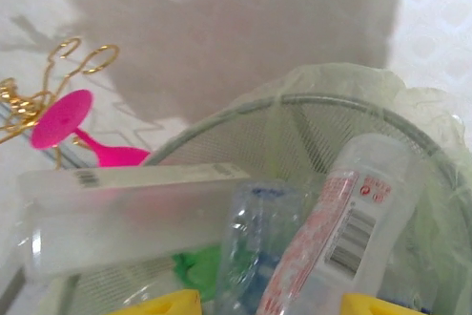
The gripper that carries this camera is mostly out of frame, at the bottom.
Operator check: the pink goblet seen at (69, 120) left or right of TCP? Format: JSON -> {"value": "left"}
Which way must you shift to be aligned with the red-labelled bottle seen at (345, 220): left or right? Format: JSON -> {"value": "right"}
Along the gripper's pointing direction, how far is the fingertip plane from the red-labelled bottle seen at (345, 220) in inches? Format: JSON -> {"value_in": 3.4}
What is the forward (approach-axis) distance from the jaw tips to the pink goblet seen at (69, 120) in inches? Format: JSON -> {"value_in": 10.6}
